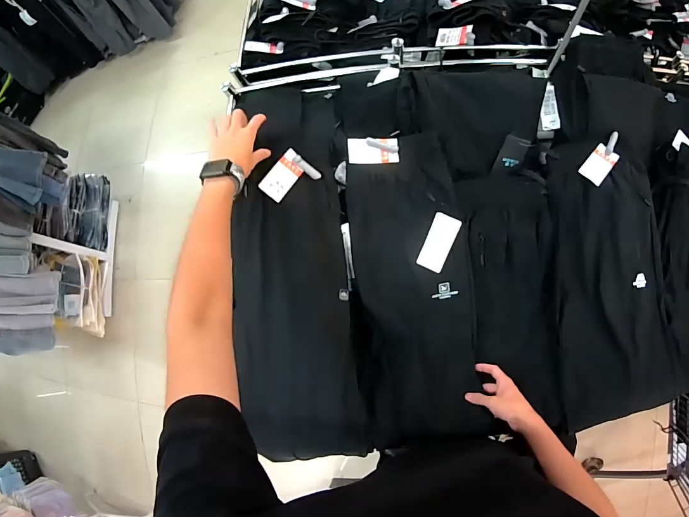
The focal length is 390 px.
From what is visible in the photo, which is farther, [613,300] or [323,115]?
[323,115]

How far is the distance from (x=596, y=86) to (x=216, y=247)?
705 millimetres

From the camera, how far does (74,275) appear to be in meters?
1.716

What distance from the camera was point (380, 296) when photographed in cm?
70.7

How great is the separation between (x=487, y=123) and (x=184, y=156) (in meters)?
1.671

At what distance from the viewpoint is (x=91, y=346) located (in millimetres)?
1927

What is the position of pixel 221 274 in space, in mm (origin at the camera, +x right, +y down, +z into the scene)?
(-139, 19, 426)

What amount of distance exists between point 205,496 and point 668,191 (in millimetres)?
927

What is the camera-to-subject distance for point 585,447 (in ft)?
4.677

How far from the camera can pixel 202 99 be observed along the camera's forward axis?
1893mm

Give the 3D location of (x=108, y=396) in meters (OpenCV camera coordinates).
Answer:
(-1.266, 0.735, 1.699)

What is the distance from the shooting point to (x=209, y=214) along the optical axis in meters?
0.461

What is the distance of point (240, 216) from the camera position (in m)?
0.664

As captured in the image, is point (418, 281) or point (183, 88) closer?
point (418, 281)

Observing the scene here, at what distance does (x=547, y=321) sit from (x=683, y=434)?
790 mm

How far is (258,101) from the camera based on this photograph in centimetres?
80.0

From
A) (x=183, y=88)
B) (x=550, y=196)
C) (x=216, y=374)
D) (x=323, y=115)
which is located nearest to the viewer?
(x=216, y=374)

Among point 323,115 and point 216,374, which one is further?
point 323,115

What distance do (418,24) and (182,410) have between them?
33.27 inches

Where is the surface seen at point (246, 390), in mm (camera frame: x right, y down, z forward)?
(-178, 233, 652)

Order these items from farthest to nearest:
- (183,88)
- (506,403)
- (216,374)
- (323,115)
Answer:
(183,88) → (323,115) → (506,403) → (216,374)

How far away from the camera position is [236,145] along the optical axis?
56.2 centimetres

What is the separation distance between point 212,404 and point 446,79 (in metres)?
0.667
